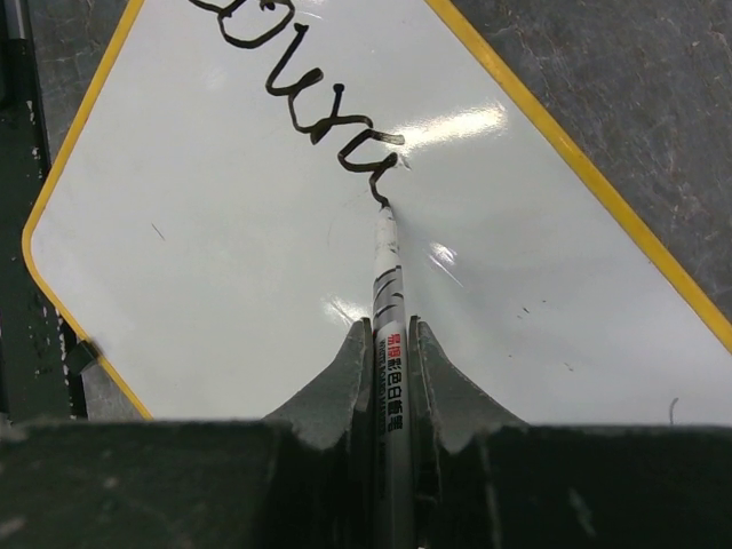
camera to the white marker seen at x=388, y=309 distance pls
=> The distance from the camera to the white marker seen at x=388, y=309 is 0.133 m.
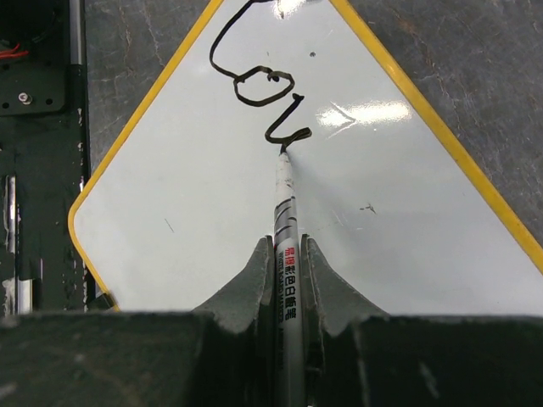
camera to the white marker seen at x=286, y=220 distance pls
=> The distance from the camera to the white marker seen at x=286, y=220 is 0.136 m.
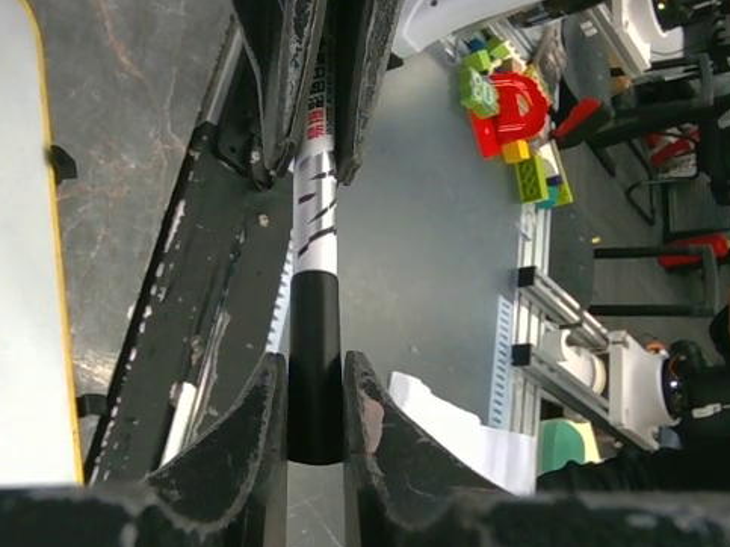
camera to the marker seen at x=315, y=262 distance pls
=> The distance from the camera to the marker seen at x=315, y=262 is 0.144 m.
